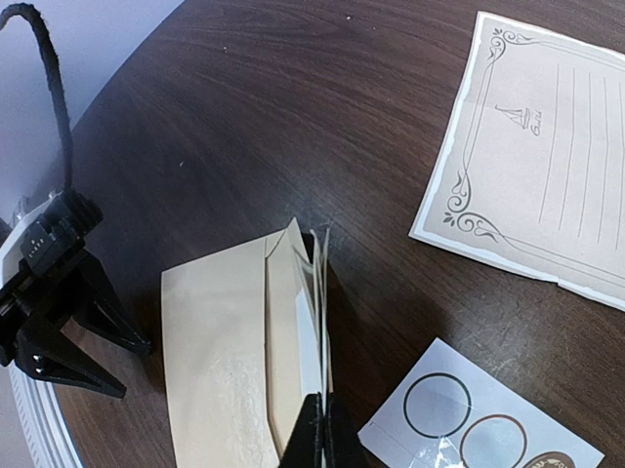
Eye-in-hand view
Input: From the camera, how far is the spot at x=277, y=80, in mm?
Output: 259 millimetres
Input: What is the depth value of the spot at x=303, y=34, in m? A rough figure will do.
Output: 0.27 metres
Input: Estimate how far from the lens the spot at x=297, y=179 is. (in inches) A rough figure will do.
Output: 8 inches
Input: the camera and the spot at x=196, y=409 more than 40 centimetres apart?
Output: nope
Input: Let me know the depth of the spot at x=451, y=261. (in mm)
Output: 159 millimetres
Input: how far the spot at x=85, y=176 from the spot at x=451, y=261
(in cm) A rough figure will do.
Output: 42 centimetres
